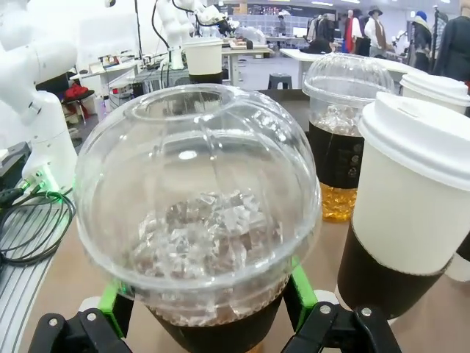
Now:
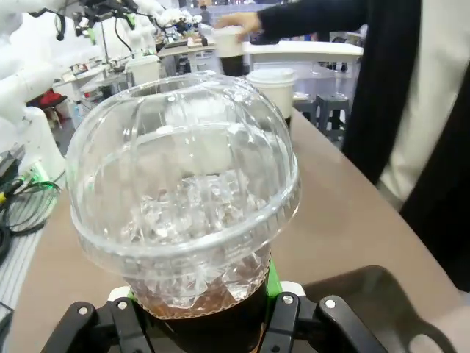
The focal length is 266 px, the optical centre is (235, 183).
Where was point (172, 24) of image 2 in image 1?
[215, 23]
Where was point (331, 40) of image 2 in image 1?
[372, 56]
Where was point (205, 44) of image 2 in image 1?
[250, 47]
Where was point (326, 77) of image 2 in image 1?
hidden
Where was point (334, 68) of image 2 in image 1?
hidden
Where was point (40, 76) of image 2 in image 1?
[58, 51]
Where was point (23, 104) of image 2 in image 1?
[32, 86]
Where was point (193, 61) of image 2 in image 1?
[234, 63]
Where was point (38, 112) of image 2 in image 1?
[51, 98]
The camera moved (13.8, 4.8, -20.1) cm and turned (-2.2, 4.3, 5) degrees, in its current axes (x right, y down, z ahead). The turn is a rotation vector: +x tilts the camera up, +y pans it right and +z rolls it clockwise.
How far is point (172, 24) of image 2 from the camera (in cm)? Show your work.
Same point in image 1: (215, 23)
Lens distortion: too large to triangulate
Depth ≈ 214.8 cm
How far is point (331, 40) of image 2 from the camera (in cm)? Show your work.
Same point in image 1: (372, 56)
Lens distortion: too large to triangulate
Depth ≈ 436.7 cm
